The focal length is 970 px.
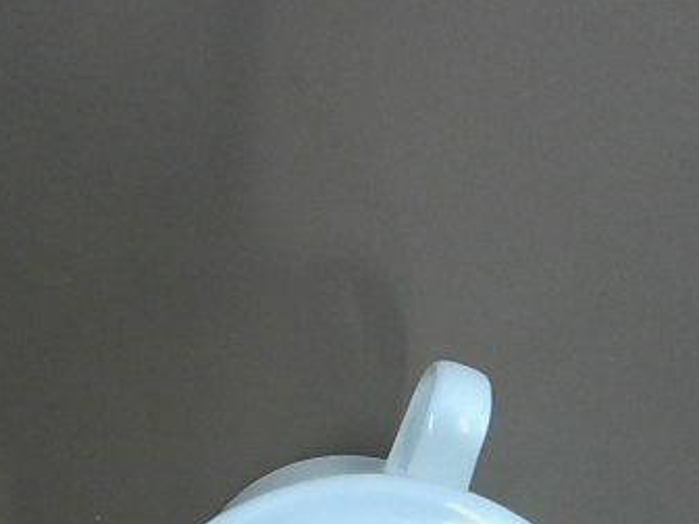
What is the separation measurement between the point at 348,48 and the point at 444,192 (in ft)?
0.161

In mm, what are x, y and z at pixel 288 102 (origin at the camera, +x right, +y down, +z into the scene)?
(-18, -45, 278)

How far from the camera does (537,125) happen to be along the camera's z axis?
0.920 feet

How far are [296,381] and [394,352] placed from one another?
29 mm

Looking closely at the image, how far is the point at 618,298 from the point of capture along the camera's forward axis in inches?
11.05

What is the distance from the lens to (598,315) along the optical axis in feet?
0.920

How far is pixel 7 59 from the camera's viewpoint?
27.5 cm

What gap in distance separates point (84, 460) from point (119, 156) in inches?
3.45

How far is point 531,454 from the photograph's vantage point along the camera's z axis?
0.279 m

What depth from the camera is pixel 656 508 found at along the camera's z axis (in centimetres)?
28.0

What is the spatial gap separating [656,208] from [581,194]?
2.2 centimetres

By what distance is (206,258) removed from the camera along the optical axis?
0.276 metres

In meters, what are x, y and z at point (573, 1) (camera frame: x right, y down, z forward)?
(0.063, -0.074, 0.281)

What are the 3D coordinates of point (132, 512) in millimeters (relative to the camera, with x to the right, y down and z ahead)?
(-62, 72, 272)

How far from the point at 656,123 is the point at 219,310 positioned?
13.6 cm

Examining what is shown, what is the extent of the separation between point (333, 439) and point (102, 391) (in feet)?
0.222

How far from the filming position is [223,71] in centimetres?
27.7

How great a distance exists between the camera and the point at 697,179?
0.282 metres
